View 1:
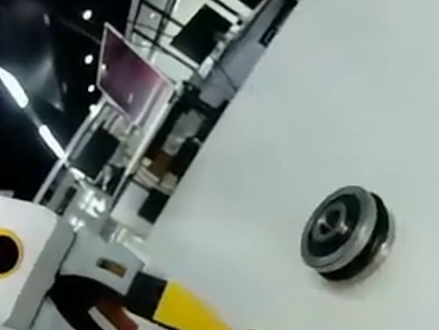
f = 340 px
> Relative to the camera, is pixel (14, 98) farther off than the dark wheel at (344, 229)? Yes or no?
yes
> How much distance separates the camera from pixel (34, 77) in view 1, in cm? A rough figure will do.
~91 cm
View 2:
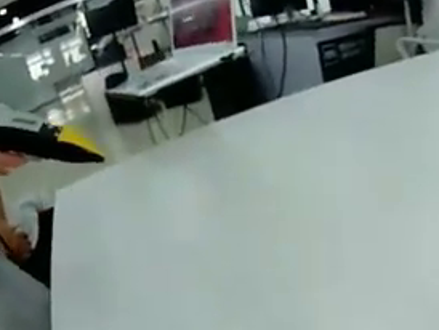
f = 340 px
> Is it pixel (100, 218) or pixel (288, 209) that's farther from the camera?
pixel (100, 218)
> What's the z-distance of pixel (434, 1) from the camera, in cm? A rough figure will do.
~180 cm
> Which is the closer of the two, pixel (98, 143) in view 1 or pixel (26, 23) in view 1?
pixel (26, 23) in view 1
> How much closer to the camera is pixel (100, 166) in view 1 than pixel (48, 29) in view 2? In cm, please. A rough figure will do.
97 cm
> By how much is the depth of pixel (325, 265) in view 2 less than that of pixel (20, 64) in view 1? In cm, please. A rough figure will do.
62 cm
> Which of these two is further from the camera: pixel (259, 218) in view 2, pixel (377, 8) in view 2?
pixel (377, 8) in view 2
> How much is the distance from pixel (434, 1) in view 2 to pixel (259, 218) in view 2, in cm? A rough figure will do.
~238 cm
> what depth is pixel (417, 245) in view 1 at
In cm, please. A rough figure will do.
~11 cm
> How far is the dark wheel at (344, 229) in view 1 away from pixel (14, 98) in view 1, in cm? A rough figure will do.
~390 cm
